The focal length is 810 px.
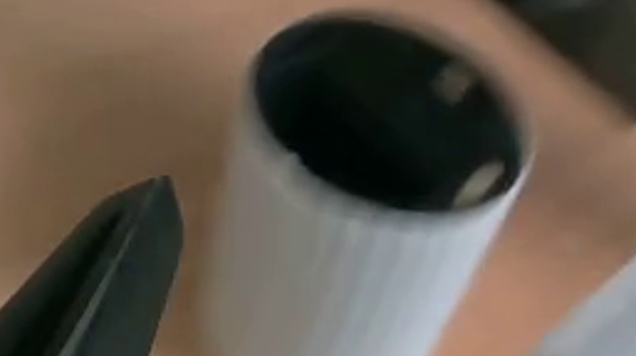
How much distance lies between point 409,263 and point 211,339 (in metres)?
0.18

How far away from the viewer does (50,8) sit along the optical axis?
0.71 metres

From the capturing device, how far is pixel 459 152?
0.41 meters

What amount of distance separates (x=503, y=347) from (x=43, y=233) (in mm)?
331

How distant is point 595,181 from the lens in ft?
2.41

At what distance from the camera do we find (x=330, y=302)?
396 mm

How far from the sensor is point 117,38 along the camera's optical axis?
2.307 ft

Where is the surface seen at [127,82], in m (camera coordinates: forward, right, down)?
(0.673, -0.148, -0.074)

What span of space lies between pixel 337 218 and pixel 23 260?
27.7 cm

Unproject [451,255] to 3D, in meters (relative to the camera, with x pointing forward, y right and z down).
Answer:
(0.380, 0.064, 0.037)

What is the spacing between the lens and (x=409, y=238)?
0.36m

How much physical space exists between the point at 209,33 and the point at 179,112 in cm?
10.6

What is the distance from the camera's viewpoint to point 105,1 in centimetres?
73.1

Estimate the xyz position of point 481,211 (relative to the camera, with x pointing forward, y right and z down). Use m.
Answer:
(0.372, 0.077, 0.016)

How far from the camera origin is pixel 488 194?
38.3cm

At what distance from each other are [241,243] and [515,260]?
312mm

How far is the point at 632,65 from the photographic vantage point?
881 mm
